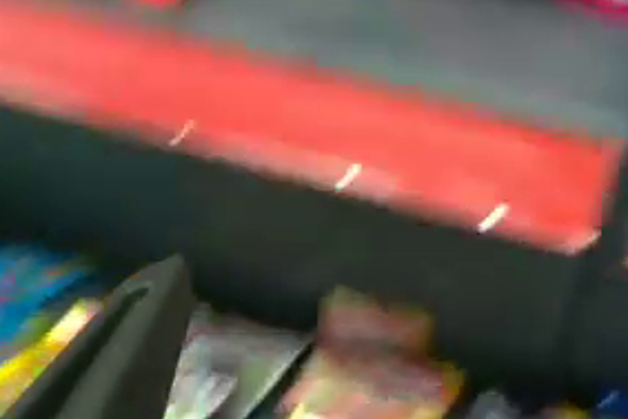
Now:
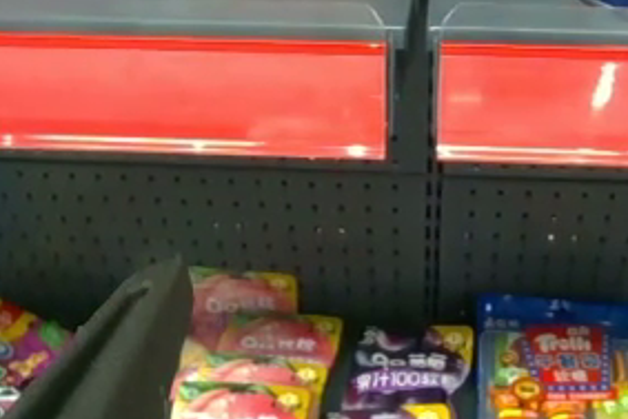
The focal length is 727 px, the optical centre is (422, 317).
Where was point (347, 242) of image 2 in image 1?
[490, 303]
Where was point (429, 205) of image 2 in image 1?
[578, 288]
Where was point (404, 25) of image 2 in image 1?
out of view
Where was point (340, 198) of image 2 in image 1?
[495, 261]
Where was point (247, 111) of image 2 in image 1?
[474, 180]
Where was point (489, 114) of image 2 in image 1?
out of view
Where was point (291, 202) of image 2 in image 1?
[449, 254]
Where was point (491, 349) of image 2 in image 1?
out of view
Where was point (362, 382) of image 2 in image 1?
out of view
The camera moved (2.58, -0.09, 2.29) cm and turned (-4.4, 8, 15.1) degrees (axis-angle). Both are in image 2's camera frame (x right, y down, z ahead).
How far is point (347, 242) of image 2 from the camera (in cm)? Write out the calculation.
Match in image 1: (490, 303)
Lens distortion: small
Corrected for the turn = (490, 303) rotated by (4.4, -8, -15.1) degrees = (376, 244)
Parallax in x = 376 - 347 = 29 px
Pixels from centre = 376 - 422 = -46 px
Depth = (focal length * move right - pixels from centre * move ahead) / parallax = (727 * 2.58 - (-46) * 2.29) / 29 = (1875.66 - (-105.34)) / 29 = 1981 / 29 = 68.3 cm
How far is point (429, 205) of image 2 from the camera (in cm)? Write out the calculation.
Match in image 1: (578, 288)
Lens distortion: small
Corrected for the turn = (578, 288) rotated by (4.4, -8, -15.1) degrees = (456, 207)
Parallax in x = 456 - 429 = 27 px
Pixels from centre = 456 - 422 = 34 px
Depth = (focal length * move right - pixels from centre * move ahead) / parallax = (727 * 2.58 - 34 * 2.29) / 27 = (1875.66 - 77.86) / 27 = 1797.8 / 27 = 66.6 cm
